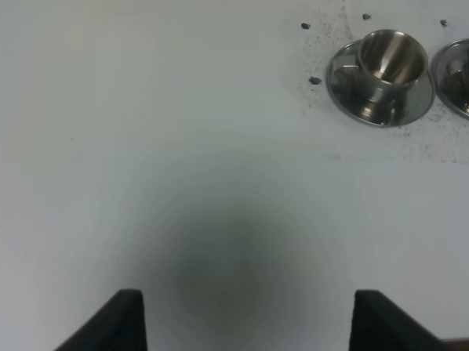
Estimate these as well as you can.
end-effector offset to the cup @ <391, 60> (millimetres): 130 right, then 18 up, then 318 forward
